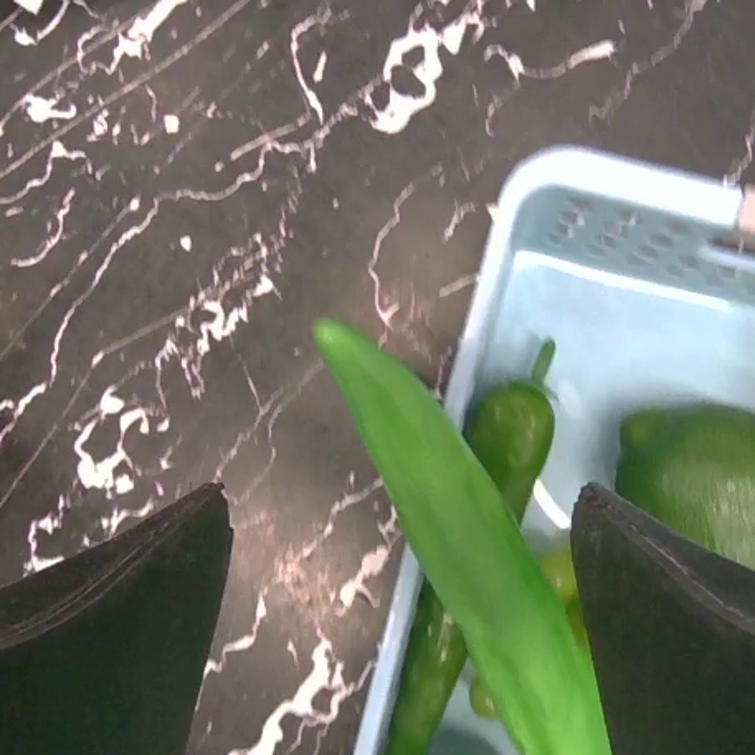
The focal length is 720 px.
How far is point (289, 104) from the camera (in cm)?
28.8
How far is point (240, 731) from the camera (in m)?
0.304
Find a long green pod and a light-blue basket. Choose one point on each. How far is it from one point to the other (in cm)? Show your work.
Long green pod: at (456, 524), depth: about 18.8 cm
Light-blue basket: at (701, 284), depth: about 26.5 cm
Offset in the image plane: about 12.3 cm
Depth offset = 26.5 - 18.8 = 7.7 cm
Straight-line distance = sqrt(offset in the image plane^2 + depth offset^2) = sqrt(12.3^2 + 7.7^2) = 14.5 cm
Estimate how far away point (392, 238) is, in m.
0.289
